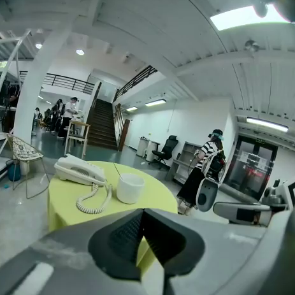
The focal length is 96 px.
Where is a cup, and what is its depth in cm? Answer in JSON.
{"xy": [130, 188], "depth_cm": 30.3}
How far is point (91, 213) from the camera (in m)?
0.23
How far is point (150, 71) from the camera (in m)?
2.73
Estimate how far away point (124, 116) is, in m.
5.03
